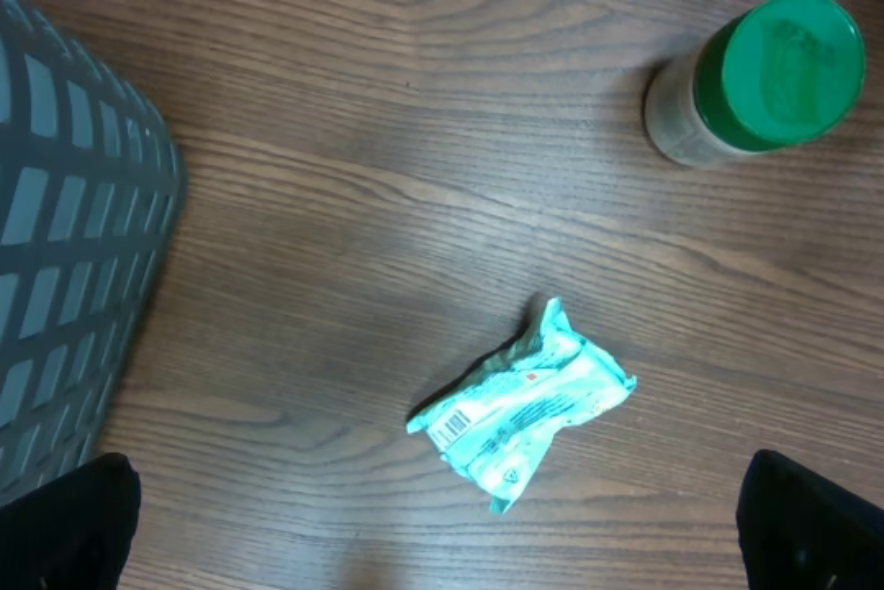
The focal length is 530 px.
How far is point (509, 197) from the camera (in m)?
0.326
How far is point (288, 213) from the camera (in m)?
0.326
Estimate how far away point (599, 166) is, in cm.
32.5
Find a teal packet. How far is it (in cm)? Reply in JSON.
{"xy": [547, 384], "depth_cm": 31.1}
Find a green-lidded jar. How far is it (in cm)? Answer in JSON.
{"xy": [748, 97], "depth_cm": 23.9}
